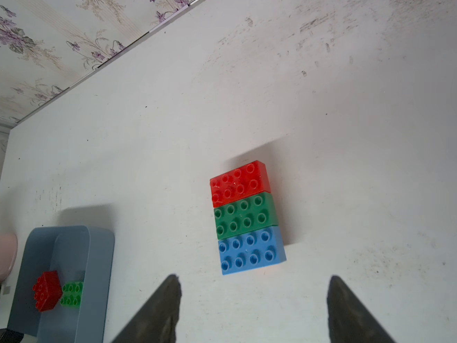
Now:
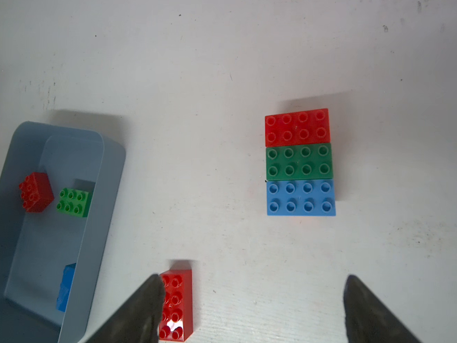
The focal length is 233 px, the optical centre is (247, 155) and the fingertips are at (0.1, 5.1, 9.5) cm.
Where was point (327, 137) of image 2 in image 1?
[260, 187]
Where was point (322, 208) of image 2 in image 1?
[265, 258]
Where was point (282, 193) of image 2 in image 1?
[231, 250]
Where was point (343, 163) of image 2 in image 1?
[290, 205]
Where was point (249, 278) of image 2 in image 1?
out of view
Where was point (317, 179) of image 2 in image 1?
[257, 229]
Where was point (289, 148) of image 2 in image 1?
[231, 205]
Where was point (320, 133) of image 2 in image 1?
[253, 185]
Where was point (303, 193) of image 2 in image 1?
[248, 246]
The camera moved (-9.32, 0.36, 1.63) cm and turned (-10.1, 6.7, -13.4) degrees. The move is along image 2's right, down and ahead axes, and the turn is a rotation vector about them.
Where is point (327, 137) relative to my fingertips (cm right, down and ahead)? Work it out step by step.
Same point in image 1: (260, 187)
Lens distortion: small
Corrected for the turn = (260, 187) rotated by (10.1, -6.7, 13.4) degrees = (230, 145)
Disparity in x = 230 − 327 = -97 px
Pixels from centre = 230 − 247 = -17 px
Depth = (focal length × move right − pixels from centre × move ahead) / disparity = (233 × (-9.32) − (-17) × 1.63) / (-97) = (-2171.56 − (-27.71)) / (-97) = -2143.85 / (-97) = 22.1 cm
Right of the camera ≈ 7.6 cm
Down from the camera ≈ -1.5 cm
From the fingertips = (right, down, depth) − fingertips = (7.6, -1.5, 22.1) − (0.1, 5.1, 9.5) = (7.5, -6.6, 12.6) cm
Would the fingertips close on that exact spot? no
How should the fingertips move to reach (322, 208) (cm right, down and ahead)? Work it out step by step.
Same point in image 1: (265, 258)
Lens distortion: small
Corrected for the turn = (265, 258) rotated by (10.1, -6.7, 13.4) degrees = (219, 211)
Disparity in x = 219 − 322 = -103 px
Pixels from centre = 219 − 247 = -28 px
Depth = (focal length × move right − pixels from centre × move ahead) / disparity = (233 × (-9.32) − (-28) × 1.63) / (-103) = (-2171.56 − (-45.64)) / (-103) = -2125.92 / (-103) = 20.6 cm
Right of the camera ≈ 6.6 cm
Down from the camera ≈ 4.4 cm
From the fingertips = (right, down, depth) − fingertips = (6.6, 4.4, 20.6) − (0.1, 5.1, 9.5) = (6.5, -0.7, 11.1) cm
Would the fingertips close on that exact spot? no
